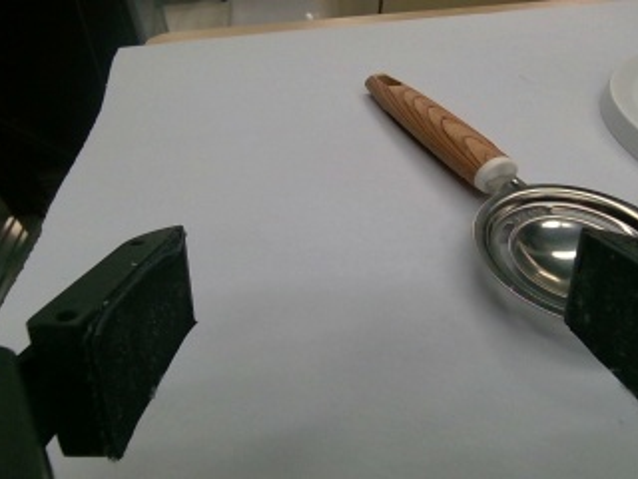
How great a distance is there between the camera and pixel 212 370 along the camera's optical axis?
0.141 m

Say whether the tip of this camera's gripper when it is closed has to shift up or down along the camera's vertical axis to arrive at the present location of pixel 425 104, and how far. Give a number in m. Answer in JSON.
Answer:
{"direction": "up", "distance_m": 0.072}

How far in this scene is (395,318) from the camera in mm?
151

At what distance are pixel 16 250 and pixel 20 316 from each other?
3.972 ft

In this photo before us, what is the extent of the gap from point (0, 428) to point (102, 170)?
0.200m

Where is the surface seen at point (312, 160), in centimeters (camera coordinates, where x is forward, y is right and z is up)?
(22.4, -0.3, 4.1)

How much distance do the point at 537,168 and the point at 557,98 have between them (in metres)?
0.082

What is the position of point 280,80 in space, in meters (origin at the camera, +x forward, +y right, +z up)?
(0.297, -0.026, 0.108)

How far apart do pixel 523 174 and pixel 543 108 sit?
0.243 ft

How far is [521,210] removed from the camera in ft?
0.544

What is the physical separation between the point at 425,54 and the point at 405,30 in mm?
55

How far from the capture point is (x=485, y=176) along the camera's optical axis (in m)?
0.183

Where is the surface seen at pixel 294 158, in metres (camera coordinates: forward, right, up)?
(0.226, -0.013, 0.042)

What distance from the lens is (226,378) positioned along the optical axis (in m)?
0.138

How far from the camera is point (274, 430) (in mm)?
126

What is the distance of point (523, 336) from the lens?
14.2 centimetres

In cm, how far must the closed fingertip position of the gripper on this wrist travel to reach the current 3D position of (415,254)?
6.6

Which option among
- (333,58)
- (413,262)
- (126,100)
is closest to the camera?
(413,262)

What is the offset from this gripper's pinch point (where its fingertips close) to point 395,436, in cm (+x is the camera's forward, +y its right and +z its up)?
(1.1, 0.8, -5.4)

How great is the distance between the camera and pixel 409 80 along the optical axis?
28.8cm

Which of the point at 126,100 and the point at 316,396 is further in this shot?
the point at 126,100

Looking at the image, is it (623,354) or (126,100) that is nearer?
(623,354)

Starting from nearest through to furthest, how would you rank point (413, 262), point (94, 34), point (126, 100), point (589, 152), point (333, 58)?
point (413, 262)
point (589, 152)
point (126, 100)
point (333, 58)
point (94, 34)

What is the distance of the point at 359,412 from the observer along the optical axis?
0.419 feet

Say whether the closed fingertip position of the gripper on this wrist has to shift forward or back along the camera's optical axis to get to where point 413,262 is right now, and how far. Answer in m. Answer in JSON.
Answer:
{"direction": "forward", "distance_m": 0.058}

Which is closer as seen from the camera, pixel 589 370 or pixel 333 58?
pixel 589 370

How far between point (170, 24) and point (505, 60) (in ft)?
8.741
